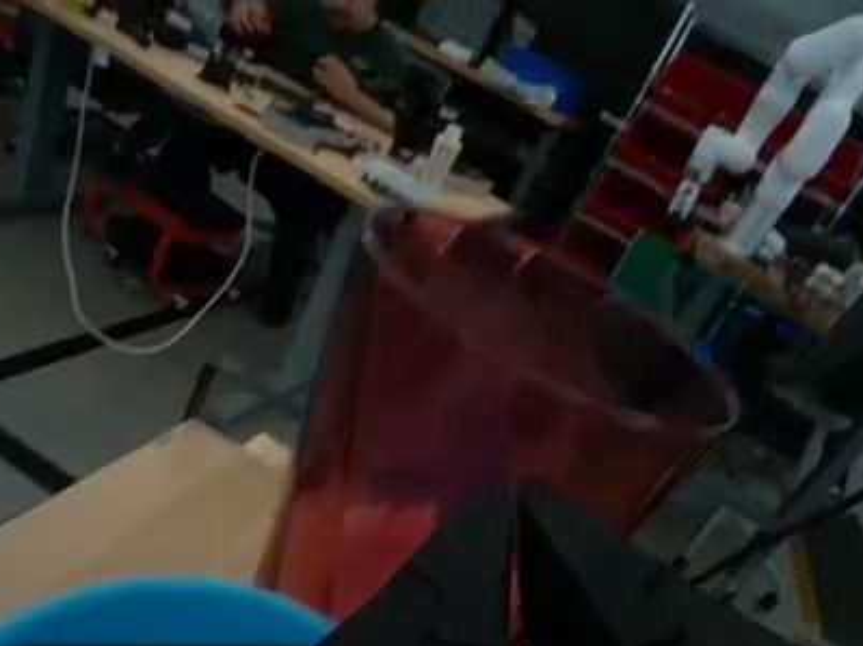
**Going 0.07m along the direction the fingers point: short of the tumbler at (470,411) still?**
No

